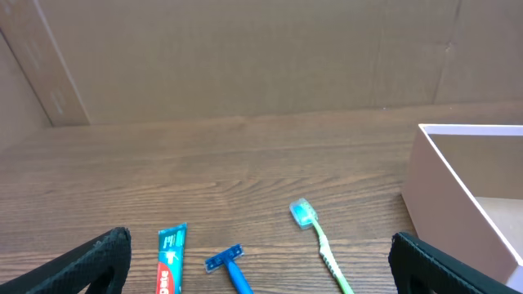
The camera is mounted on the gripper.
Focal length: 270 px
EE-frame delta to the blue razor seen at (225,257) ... Left 3.7 cm, then down 14.9 cm, then forward 12.3 cm
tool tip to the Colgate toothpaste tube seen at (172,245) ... 23.1 cm
